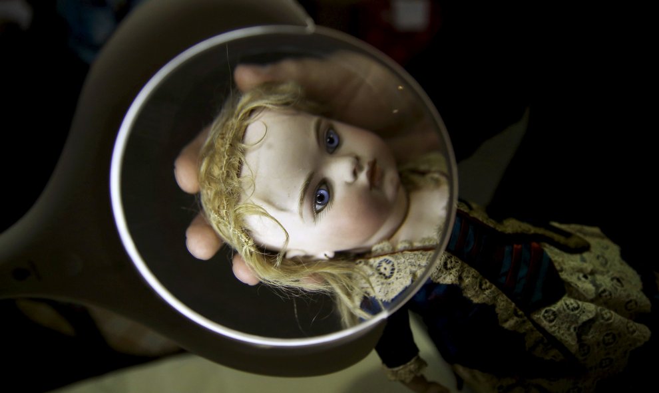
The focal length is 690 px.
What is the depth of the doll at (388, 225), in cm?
30.8
